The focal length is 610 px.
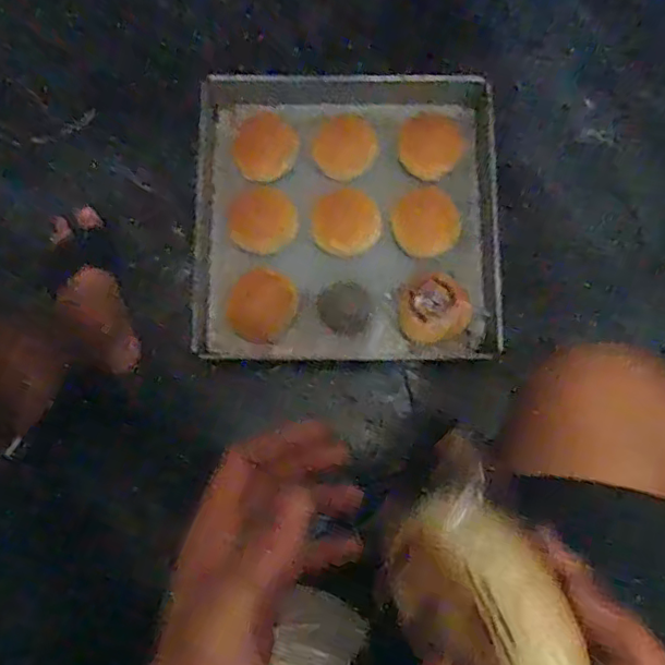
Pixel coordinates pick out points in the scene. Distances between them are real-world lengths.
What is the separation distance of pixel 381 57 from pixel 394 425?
0.560 m

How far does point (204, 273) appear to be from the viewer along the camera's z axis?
2.934ft

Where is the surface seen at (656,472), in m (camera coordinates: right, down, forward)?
(0.382, 0.165, 0.723)

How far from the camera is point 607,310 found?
0.824 meters

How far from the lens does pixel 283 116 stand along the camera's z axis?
0.935 metres

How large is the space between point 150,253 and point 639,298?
666mm

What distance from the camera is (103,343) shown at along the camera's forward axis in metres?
0.843

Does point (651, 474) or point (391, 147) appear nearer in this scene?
point (651, 474)

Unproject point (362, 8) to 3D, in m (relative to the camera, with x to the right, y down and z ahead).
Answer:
(0.045, -0.488, 0.925)

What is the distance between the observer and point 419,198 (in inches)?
36.98

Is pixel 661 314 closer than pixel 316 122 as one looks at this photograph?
Yes

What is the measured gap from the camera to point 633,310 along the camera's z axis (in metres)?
0.801

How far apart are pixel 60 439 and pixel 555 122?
0.812m

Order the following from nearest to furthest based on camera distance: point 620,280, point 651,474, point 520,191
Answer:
point 651,474 → point 620,280 → point 520,191

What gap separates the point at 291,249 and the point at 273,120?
0.197m

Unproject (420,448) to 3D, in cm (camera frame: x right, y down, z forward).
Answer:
(12.6, 16.7, 88.2)

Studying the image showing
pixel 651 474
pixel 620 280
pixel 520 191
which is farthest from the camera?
pixel 520 191

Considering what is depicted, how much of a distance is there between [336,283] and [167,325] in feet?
0.833

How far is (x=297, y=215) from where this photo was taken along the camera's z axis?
92.8 cm

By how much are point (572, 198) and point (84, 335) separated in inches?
27.66

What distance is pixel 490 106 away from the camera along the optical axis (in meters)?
0.923

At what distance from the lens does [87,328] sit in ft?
2.752

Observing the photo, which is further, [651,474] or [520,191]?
[520,191]
